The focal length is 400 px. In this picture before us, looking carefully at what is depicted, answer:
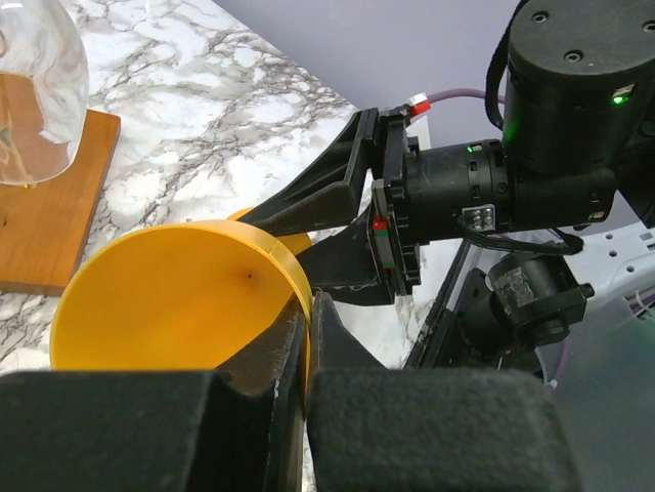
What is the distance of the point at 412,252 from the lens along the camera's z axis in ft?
0.76

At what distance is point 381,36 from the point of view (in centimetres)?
60.6

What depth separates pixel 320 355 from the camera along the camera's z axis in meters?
0.09

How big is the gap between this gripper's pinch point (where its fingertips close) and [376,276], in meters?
0.09

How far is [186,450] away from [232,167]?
18.84 inches

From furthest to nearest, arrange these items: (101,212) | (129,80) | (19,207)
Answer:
(129,80)
(101,212)
(19,207)

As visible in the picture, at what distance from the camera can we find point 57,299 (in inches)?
12.94

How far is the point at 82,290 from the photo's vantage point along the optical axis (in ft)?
0.41

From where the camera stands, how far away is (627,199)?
0.22 m

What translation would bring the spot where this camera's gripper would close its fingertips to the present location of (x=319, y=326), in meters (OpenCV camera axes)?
(0.004, 0.001, -0.041)

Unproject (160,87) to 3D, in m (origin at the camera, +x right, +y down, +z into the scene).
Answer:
(-0.219, -0.210, 0.511)

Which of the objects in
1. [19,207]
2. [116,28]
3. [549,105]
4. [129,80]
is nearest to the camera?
[549,105]

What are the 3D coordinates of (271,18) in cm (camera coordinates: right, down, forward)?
(-9.9, -38.9, 66.8)

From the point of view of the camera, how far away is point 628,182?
21.6cm

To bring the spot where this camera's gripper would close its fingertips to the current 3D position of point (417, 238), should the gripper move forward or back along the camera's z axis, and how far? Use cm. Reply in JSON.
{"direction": "forward", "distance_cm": 9.1}

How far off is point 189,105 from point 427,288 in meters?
0.38

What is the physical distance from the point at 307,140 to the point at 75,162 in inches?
11.39

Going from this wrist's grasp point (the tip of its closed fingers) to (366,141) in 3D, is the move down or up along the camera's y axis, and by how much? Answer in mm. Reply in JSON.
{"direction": "up", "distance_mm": 83}

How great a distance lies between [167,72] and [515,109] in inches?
19.63

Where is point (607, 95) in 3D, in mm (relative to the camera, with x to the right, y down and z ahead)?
(103, -58, 148)

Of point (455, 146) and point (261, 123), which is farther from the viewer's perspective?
point (261, 123)

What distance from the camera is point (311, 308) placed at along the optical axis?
0.13 m

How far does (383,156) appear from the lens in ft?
0.81

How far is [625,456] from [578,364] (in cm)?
11.0

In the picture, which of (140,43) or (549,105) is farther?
(140,43)

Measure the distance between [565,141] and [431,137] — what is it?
517 mm

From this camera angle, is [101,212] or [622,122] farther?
[101,212]
